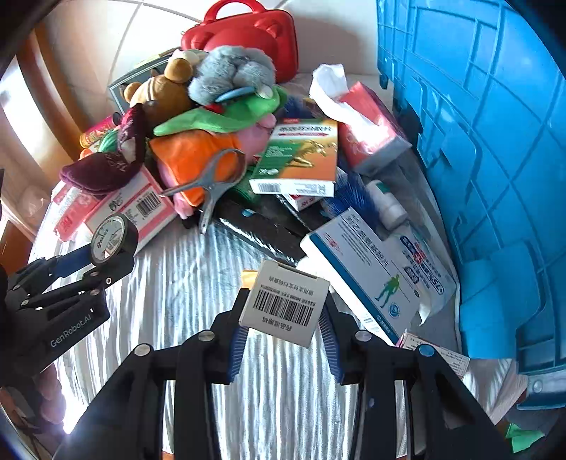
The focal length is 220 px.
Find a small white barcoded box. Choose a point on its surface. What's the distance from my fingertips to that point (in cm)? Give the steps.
Where the fingertips would meet: pixel (284, 299), depth ≈ 12.9 cm
Small white barcoded box: pixel (283, 305), depth ≈ 8.1 cm
Forward = object depth - fingertip depth = 8.1 - 12.9 = -4.8 cm
Right of the fingertips ≈ -0.1 cm
Down from the fingertips ≈ -1.1 cm
Straight-line distance = sqrt(forward^2 + right^2 + down^2) = sqrt((-4.8)^2 + (-0.1)^2 + (-1.1)^2) = 4.9 cm
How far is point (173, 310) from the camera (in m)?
0.23
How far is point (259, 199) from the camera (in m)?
0.27
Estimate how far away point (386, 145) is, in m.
0.22
